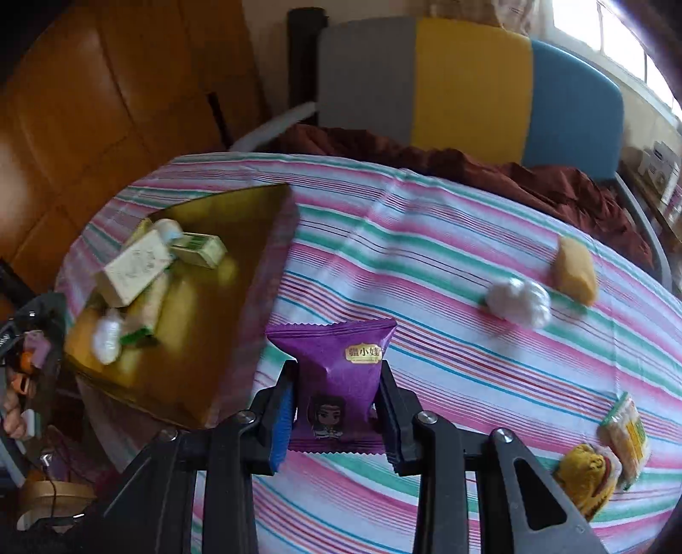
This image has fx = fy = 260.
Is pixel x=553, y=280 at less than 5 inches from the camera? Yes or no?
No.
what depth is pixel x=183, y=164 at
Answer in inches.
Roughly 22.5 inches.
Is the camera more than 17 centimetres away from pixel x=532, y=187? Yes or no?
Yes.
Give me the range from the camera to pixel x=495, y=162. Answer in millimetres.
Roughly 643 millimetres.
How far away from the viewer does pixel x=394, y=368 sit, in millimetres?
Roughly 197 millimetres.
